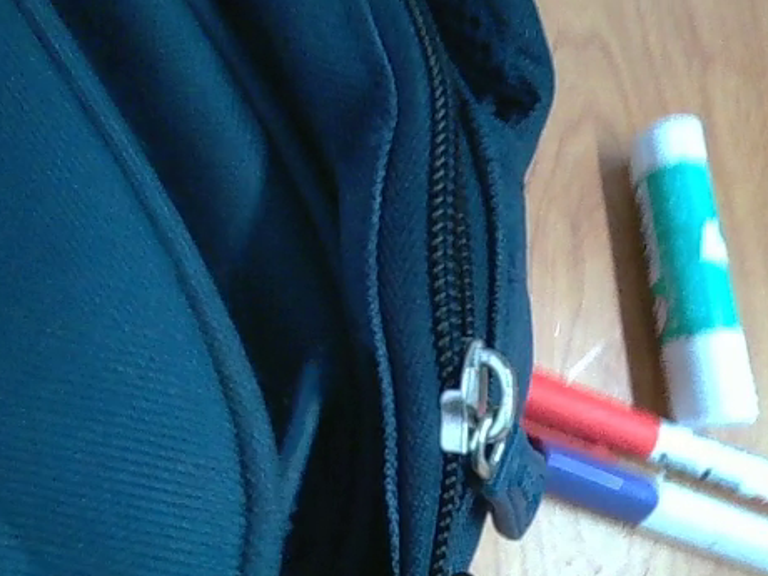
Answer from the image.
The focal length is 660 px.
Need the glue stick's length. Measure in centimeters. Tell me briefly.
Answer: Probably 8.4 centimetres.
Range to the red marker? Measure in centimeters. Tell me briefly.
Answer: Maybe 15.6 centimetres.
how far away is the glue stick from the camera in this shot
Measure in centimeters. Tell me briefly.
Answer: Roughly 16.2 centimetres from the viewpoint.
